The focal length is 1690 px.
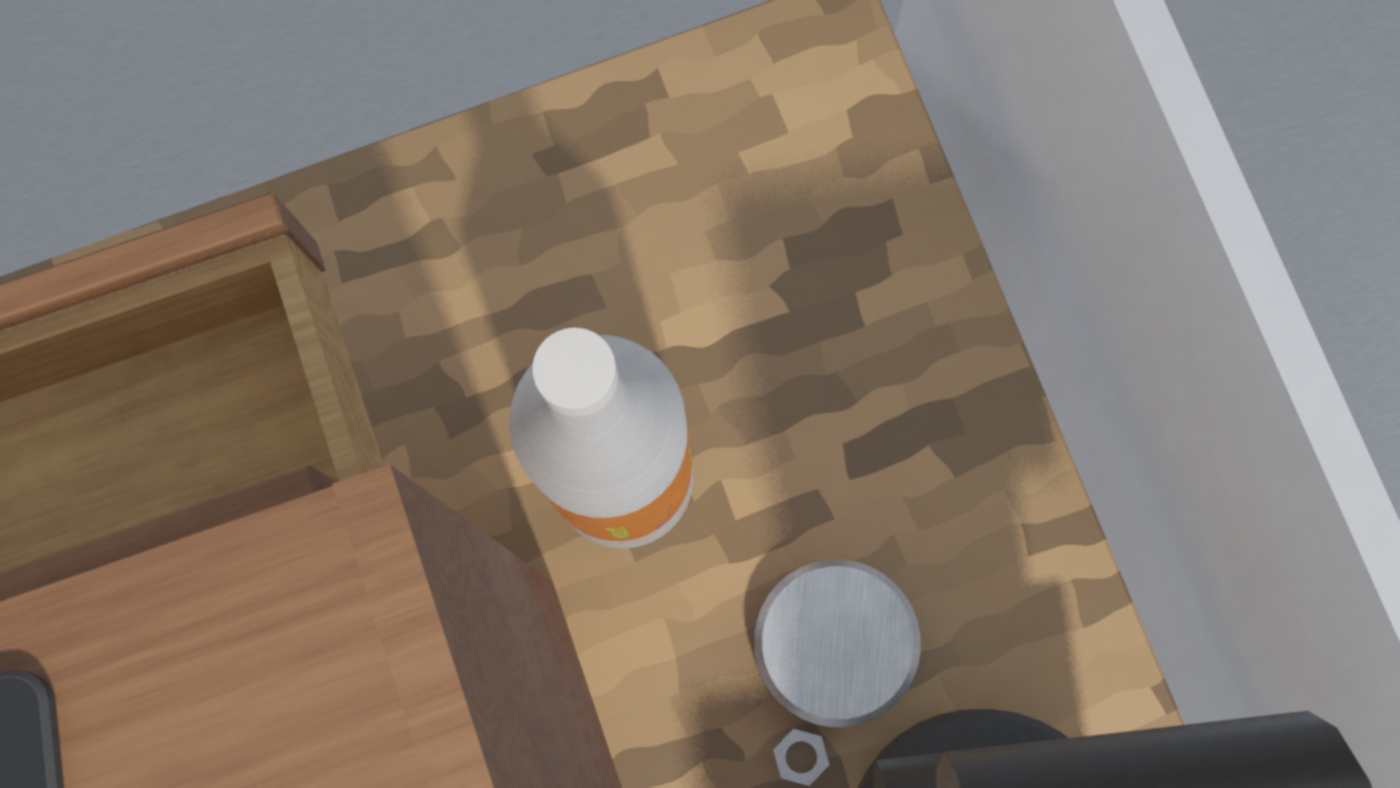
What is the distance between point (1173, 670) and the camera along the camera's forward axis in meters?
1.018

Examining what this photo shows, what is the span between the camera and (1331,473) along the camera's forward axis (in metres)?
0.686

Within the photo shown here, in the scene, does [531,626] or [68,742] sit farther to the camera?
[531,626]

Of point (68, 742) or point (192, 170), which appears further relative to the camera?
point (192, 170)

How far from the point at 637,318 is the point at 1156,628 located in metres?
0.372

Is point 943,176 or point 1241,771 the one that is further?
point 943,176

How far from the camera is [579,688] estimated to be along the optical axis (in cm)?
83.2

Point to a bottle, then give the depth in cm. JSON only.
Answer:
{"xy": [604, 437], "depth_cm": 67.8}

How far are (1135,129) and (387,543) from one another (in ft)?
1.431

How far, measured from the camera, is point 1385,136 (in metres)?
1.582

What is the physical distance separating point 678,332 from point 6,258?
91.6cm

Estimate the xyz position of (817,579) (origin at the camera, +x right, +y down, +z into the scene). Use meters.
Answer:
(0.060, 0.095, 0.866)

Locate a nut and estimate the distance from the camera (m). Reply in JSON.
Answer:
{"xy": [818, 763], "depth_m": 0.870}

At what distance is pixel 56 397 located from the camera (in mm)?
640

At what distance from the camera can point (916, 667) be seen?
0.861 meters

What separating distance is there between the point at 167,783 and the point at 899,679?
47.7 cm

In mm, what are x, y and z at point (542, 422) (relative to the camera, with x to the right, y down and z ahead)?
(-64, 12, 689)

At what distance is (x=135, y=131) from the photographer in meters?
1.600

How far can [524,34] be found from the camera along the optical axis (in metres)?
1.612
